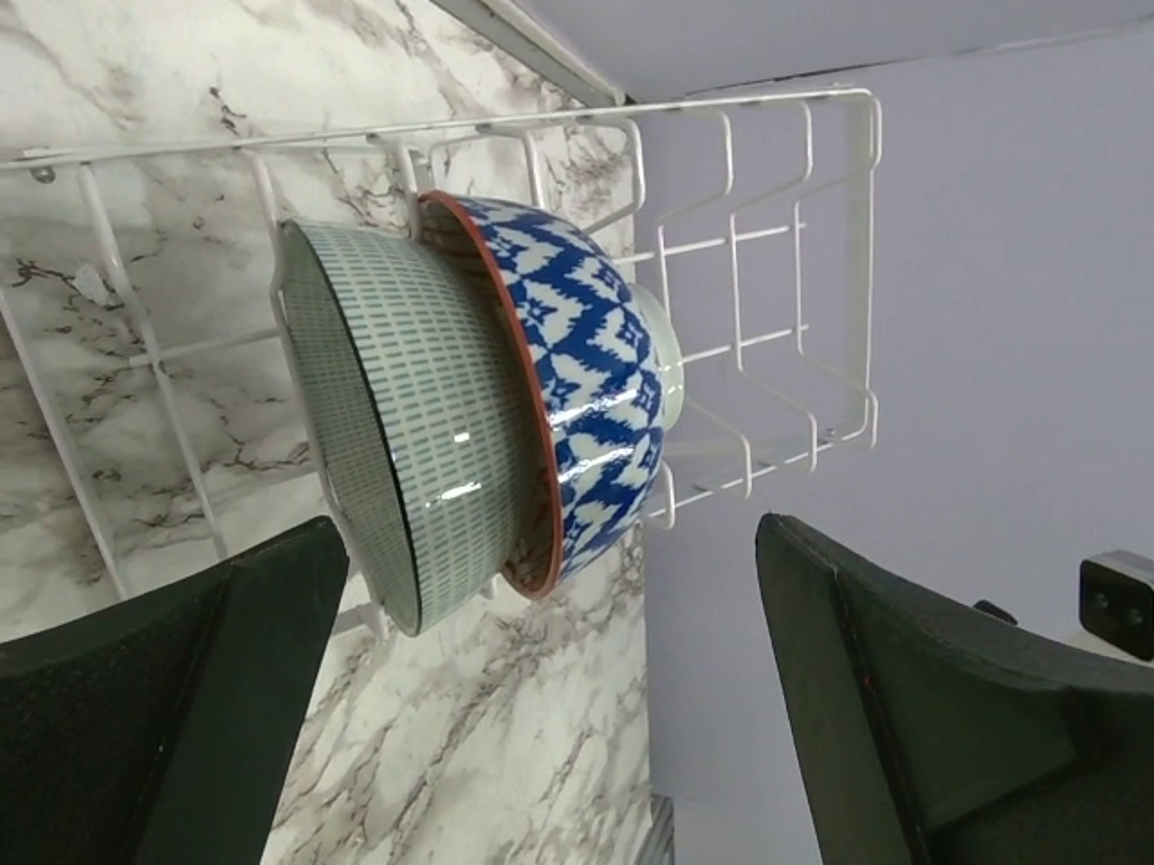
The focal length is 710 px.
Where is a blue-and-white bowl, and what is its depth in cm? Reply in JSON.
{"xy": [590, 352], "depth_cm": 15.7}
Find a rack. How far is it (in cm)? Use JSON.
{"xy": [82, 166], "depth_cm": 19.9}
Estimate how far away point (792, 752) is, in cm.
73.0
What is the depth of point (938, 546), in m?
0.648
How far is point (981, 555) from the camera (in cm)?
63.5
